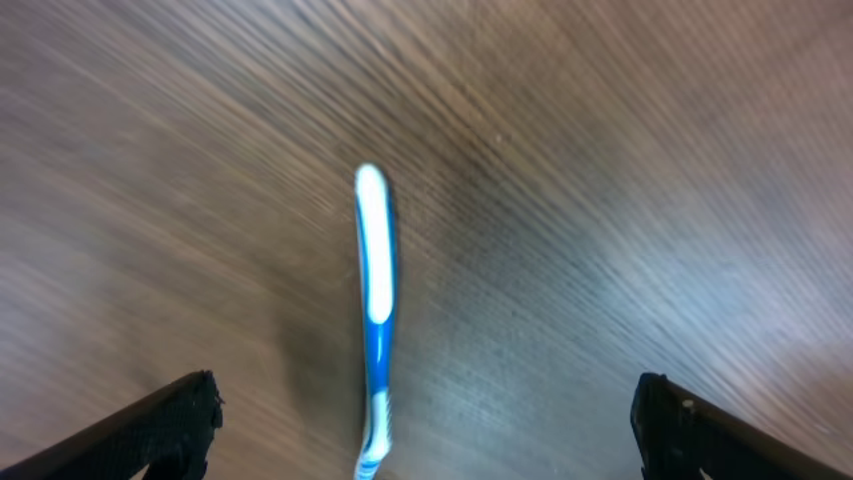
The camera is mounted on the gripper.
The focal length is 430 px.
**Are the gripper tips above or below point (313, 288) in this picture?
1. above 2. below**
2

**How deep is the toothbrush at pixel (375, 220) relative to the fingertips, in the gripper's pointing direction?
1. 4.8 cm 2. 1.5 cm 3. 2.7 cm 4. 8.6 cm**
1

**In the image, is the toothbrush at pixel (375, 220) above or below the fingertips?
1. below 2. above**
2

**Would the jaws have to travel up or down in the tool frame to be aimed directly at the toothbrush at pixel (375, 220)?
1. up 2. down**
1

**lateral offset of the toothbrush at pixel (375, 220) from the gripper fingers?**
Left 1.4 cm.

